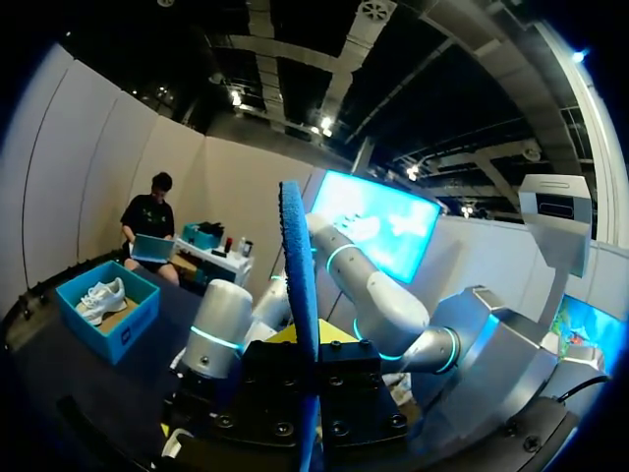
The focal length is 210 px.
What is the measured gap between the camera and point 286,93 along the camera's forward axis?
13.668 feet

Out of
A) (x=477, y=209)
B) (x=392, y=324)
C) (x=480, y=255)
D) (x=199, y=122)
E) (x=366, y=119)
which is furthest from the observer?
(x=477, y=209)

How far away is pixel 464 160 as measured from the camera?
3935 mm

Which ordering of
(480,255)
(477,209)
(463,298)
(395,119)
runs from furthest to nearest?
(477,209) > (395,119) > (480,255) > (463,298)

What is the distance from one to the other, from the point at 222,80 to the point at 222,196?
4295mm

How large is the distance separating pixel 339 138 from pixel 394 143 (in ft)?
5.342

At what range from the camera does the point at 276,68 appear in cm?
331.0

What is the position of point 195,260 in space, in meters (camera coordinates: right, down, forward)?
(-1.182, 0.192, 1.847)

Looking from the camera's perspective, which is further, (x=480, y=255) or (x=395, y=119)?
(x=395, y=119)

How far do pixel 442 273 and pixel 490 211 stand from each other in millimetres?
5217

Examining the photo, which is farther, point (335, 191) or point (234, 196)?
point (234, 196)

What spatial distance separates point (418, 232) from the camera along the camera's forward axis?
141.7 centimetres

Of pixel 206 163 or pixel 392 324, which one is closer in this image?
pixel 392 324

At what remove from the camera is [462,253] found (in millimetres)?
2442

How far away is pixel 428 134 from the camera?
3765 millimetres

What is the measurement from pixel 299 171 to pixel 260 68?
3.448 m

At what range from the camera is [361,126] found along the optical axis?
15.050ft

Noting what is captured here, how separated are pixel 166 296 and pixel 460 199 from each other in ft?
24.864

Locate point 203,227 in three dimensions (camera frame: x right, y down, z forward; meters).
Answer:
(-1.078, -0.132, 1.861)

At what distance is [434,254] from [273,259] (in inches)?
81.30

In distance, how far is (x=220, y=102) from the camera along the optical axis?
5.069 m

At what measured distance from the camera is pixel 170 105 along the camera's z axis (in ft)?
11.859

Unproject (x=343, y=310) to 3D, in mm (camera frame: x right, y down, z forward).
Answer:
(358, 807, 2316)
